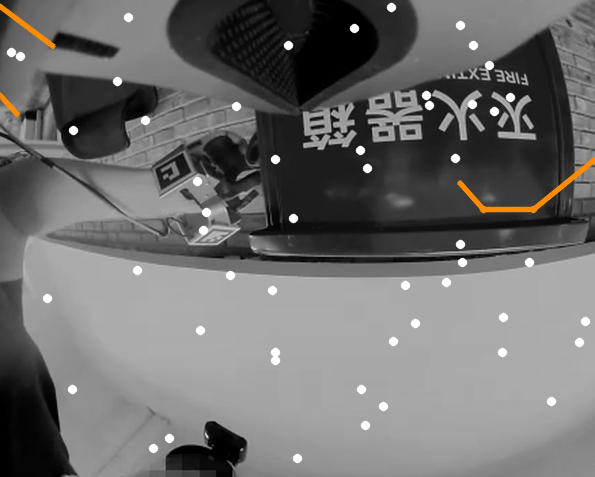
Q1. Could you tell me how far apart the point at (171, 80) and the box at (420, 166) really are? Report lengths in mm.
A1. 175 millimetres

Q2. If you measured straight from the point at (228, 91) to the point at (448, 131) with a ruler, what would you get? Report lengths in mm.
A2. 168 millimetres

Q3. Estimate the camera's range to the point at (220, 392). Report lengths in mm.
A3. 745 millimetres

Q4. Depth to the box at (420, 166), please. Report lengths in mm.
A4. 146 millimetres

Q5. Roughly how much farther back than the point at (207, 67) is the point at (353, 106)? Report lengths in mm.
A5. 97 millimetres

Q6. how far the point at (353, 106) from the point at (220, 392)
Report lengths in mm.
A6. 1034 millimetres

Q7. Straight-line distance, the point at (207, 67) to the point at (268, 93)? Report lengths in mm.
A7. 30 millimetres

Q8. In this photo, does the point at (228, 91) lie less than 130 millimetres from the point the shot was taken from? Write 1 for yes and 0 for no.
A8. 1

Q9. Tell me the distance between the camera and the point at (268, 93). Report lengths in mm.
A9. 77 millimetres

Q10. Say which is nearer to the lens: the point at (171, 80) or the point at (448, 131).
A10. the point at (171, 80)

